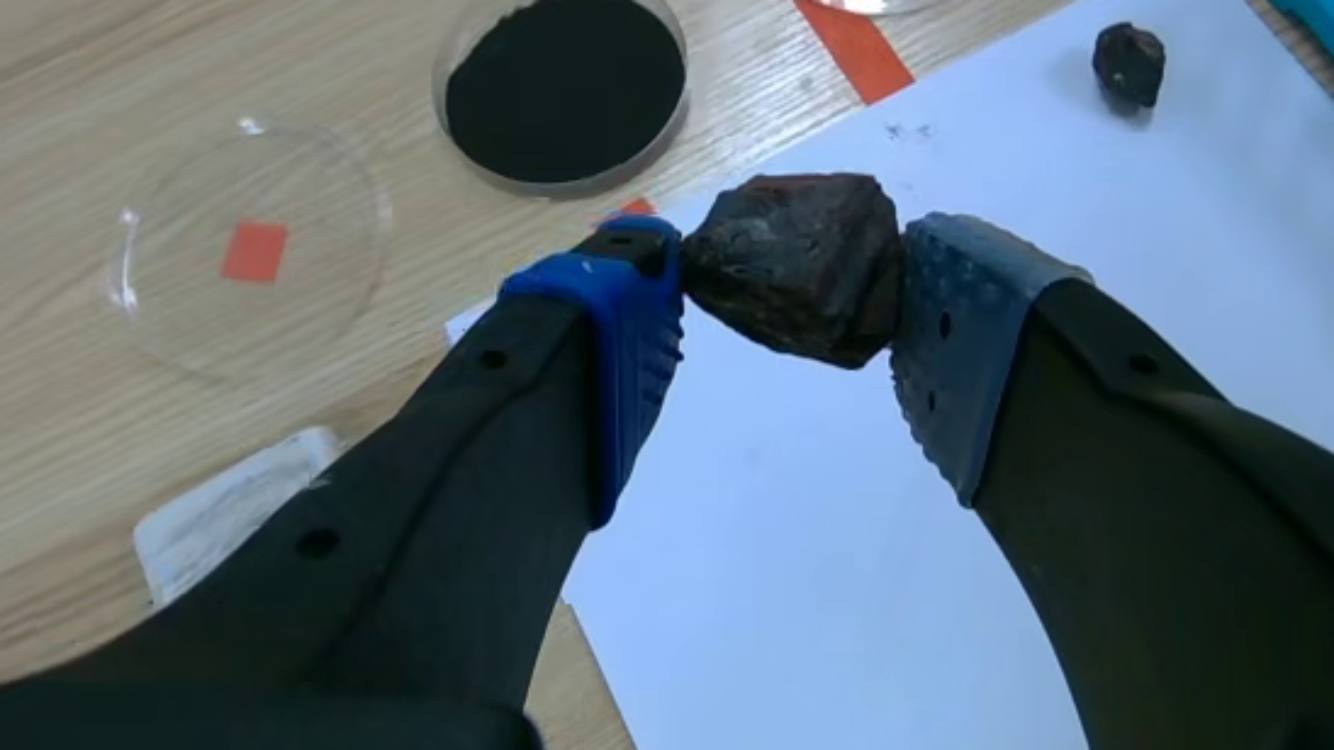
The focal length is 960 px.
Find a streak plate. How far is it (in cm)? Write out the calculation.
Location: (225, 510)
Opposite edges: (143, 571), (326, 429)
Size in pixels = √((326 − 143)² + (571 − 429)²) = 232 px
True size ≈ 6.3 cm
Distance from the camera = focal length × true size / size in pixels = 960 × 6.3 / 232 = 26.1 cm
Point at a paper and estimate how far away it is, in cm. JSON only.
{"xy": [772, 583], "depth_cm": 27.3}
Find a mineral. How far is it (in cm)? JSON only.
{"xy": [794, 261], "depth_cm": 13.5}
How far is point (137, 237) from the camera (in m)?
0.33
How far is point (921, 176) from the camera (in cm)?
31.7
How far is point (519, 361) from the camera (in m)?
0.10
